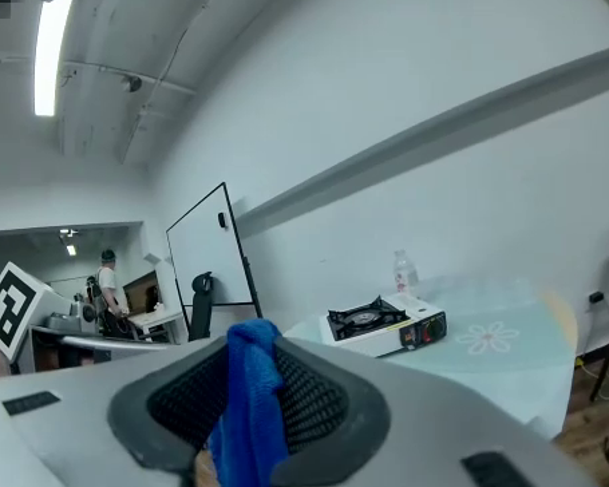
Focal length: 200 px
Say the depth of the stove near 387,323. No need to be exact.
In camera coordinates, the stove near 387,323 has a depth of 2 feet.
Given 6.3 feet, is the spot at 70,256 nearer the camera than that?
no
Please tell me the depth of the spot at 402,158 as seen from the camera. No need to be exact.
The z-distance from the camera to the spot at 402,158 is 3 feet.
How much distance lies between the stove near 387,323 and the spot at 307,246, point to point? No need to be exact.
The direct distance between the stove near 387,323 and the spot at 307,246 works out to 3 feet.
Would the spot at 194,304 be farther from the viewpoint than the spot at 331,80?
yes
Which is nearer in depth, the spot at 307,246 or the spot at 222,332?
Of the spot at 307,246 and the spot at 222,332, the one in front from the camera's view is the spot at 307,246.
